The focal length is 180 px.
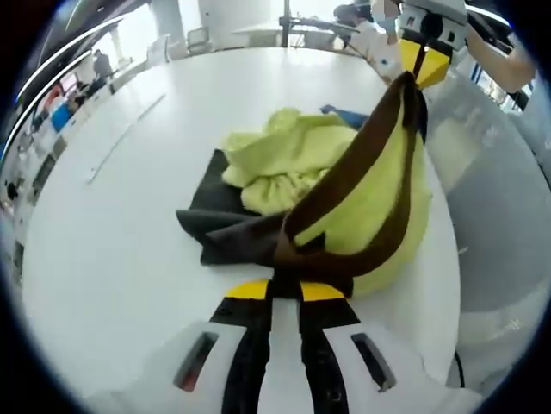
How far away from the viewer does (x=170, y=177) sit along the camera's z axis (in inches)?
7.46

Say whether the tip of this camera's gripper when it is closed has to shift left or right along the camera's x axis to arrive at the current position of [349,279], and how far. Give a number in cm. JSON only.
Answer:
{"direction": "right", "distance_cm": 4.8}

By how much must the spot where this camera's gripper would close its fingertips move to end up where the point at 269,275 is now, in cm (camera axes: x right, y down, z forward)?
(-0.8, 0.7, 1.3)

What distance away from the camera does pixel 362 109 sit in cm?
27.0

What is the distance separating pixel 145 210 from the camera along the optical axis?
165mm

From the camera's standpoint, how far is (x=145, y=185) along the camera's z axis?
184 mm

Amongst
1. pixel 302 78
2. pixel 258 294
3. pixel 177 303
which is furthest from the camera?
pixel 302 78

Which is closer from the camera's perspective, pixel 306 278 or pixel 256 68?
pixel 306 278

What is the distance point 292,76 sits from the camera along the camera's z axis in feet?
1.120

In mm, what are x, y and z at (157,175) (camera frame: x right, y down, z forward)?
(-159, -35, 191)

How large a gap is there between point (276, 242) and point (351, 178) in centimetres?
6.3

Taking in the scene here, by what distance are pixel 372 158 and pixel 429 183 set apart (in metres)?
0.168

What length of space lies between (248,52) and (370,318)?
796mm

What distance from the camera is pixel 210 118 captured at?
25.0cm

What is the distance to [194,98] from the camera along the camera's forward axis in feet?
0.975

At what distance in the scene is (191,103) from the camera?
28.5 cm

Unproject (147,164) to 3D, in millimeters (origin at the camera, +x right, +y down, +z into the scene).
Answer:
(-191, -54, 203)

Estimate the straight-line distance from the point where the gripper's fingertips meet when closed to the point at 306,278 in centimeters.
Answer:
2.3

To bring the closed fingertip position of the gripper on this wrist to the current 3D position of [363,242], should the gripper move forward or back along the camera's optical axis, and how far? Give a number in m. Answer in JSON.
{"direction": "back", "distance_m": 0.018}

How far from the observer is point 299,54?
18.49 inches

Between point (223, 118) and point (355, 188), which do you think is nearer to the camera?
point (355, 188)

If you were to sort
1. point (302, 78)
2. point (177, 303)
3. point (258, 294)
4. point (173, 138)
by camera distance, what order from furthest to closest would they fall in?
1. point (302, 78)
2. point (173, 138)
3. point (177, 303)
4. point (258, 294)

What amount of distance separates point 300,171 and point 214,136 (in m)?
0.145

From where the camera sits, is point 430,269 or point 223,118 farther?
point 223,118

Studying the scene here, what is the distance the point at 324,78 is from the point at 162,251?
441 mm

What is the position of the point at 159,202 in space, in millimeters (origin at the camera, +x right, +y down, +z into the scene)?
(-137, -1, 171)

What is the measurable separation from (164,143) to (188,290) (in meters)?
0.215
